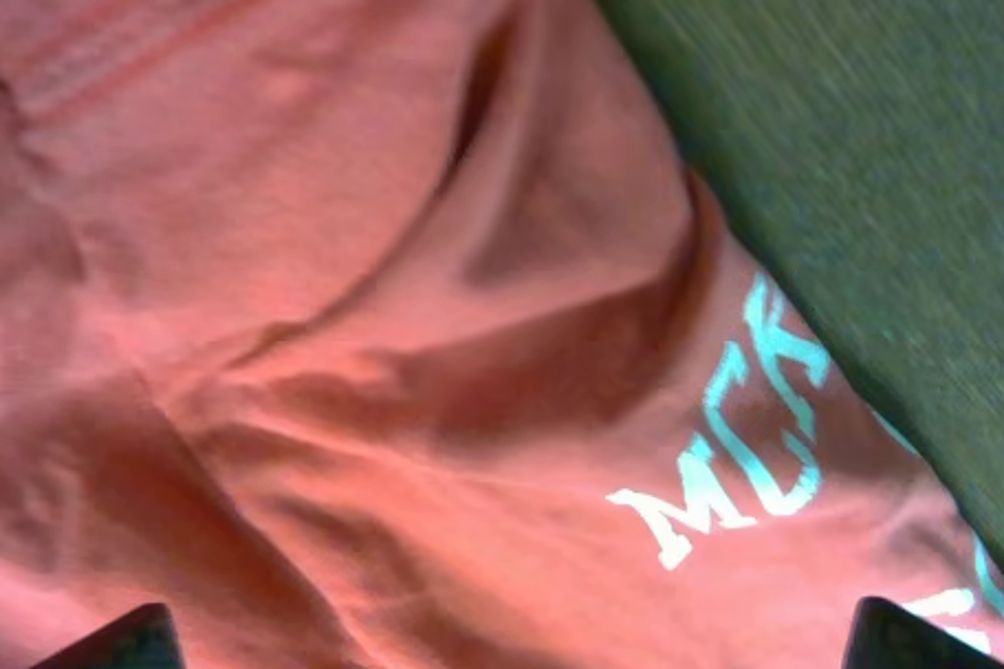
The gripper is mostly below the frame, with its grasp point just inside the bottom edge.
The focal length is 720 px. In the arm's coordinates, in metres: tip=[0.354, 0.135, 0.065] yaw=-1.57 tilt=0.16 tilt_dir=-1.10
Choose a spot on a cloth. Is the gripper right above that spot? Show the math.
Cloth: at (364, 366)
Going straight down, the gripper lands at: (469, 415)
Gap right in the image ≈ -0.023 m
Gap up in the image ≈ 0.012 m
Image right, in the arm's axes = (cos(yaw), sin(yaw)) = (cos(-1.57), sin(-1.57)) = (0.001, -1.000)
Image up, in the arm's axes = (-sin(yaw), cos(yaw)) = (1.000, 0.001)
Move = gap right × image right + gap up × image up = -0.023 × (0.001, -1.000) + 0.012 × (1.000, 0.001) = (0.012, 0.023) m
New position = tip + move = (0.354, 0.135) + (0.012, 0.023) = (0.366, 0.158) m
Length of the move = √(0.012² + 0.023²) = 0.026 m
Lined up (within 0.02 m)? 0.026 ≥ 0.02, so no
